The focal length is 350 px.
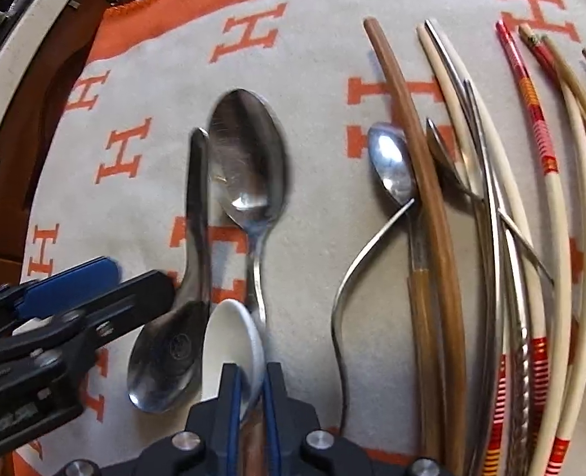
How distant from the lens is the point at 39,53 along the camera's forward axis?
26.8 cm

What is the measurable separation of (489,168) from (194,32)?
21.1cm

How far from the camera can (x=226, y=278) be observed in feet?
0.472

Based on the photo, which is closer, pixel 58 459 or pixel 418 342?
pixel 418 342

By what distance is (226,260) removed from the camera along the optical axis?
14.7 centimetres

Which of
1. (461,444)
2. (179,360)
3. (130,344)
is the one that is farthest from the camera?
(130,344)

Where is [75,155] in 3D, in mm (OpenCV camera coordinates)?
(-167, -71, 228)

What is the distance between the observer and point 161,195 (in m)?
0.175

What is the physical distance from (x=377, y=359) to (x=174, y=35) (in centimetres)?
25.4

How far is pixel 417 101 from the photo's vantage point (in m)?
0.132

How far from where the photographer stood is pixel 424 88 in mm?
132

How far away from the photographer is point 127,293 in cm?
11.3

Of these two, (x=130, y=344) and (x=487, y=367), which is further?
(x=130, y=344)

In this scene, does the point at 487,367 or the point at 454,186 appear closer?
the point at 487,367

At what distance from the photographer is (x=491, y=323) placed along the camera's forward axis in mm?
93

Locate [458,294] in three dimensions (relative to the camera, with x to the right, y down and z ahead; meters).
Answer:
(0.051, 0.016, 0.096)

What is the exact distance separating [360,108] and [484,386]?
0.117 m

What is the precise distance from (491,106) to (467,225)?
0.054 m

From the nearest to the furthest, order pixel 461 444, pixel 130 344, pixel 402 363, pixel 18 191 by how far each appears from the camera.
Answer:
pixel 461 444, pixel 402 363, pixel 130 344, pixel 18 191

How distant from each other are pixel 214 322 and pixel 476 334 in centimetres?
9.6

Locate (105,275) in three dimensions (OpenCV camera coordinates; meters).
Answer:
(-0.097, 0.018, 0.159)

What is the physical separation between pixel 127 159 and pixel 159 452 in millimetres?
183

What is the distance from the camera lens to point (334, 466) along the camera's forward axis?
0.063 metres
